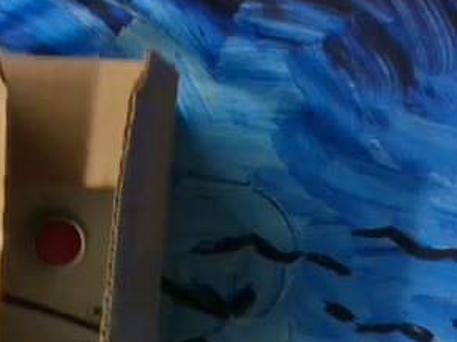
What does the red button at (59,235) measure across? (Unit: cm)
2.4 cm

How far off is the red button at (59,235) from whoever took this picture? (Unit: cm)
36.1 cm

